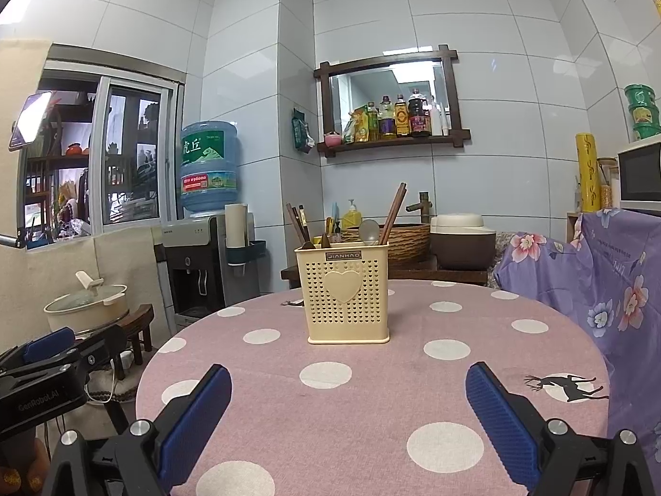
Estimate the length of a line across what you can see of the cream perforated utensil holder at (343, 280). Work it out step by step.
Actual span ≈ 12.9 cm
Edges: (303, 294), (387, 292)
Apparent span = sqrt((387 - 303)^2 + (294 - 292)^2) = 84 px
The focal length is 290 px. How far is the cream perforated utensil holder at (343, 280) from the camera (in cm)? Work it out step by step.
Distance from the camera = focal length * actual span / apparent span = 290 * 12.9 / 84 = 44.5 cm
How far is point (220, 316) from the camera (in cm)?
63.5
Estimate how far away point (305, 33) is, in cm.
119.8
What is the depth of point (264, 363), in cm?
40.9
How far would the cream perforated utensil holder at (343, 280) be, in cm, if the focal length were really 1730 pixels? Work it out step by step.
Distance from the camera = focal length * actual span / apparent span = 1730 * 12.9 / 84 = 265.7 cm
